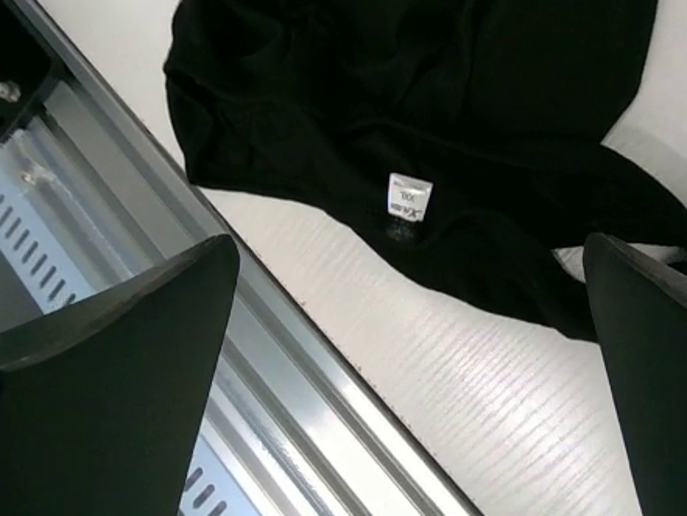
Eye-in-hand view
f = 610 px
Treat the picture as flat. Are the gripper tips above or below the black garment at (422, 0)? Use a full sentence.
The gripper tips appear below the black garment at (422, 0) in the picture.
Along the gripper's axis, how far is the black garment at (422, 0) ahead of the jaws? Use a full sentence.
The axial distance from the jaws to the black garment at (422, 0) is 15.2 centimeters.
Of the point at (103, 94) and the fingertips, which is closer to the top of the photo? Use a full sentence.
The point at (103, 94) is closer to the top edge than the fingertips.
